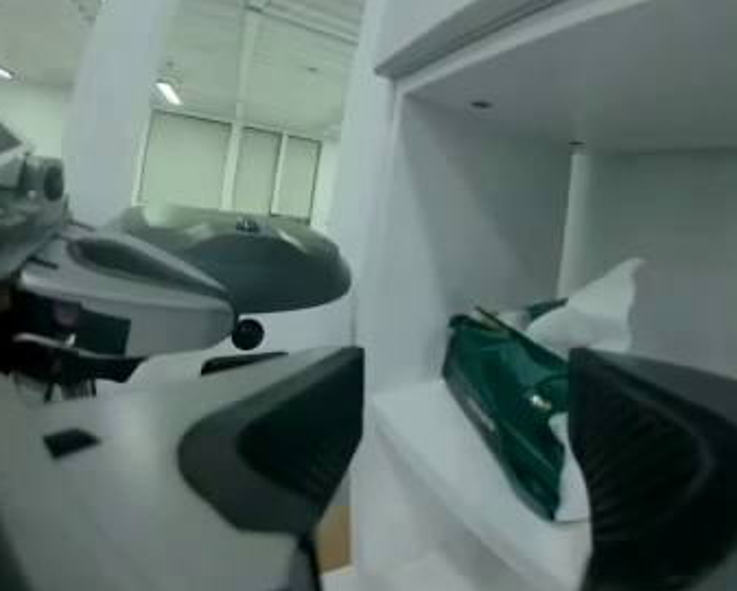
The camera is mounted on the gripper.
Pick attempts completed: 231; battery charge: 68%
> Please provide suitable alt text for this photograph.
A gripper with black fingertips approaches a green pack of tissues on a white shelf.
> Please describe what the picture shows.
The picture shows a two-fingered gripper in front of a white shelving unit holding a green tissue pack with a white tissue protruding, while grey robotic equipment and windows appear in the background on the left.
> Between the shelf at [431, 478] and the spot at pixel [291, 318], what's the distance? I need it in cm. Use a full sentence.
The real-world distance between the shelf at [431, 478] and the spot at pixel [291, 318] is approximately 46.0 centimeters.
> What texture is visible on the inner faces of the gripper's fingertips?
Parallel ridges
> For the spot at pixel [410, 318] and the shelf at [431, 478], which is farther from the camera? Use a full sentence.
Between the spot at pixel [410, 318] and the shelf at [431, 478], the more distant from the lens is the spot at pixel [410, 318].
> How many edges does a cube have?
Twelve edges
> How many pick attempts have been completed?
A total of 231 pick attempts have been completed.
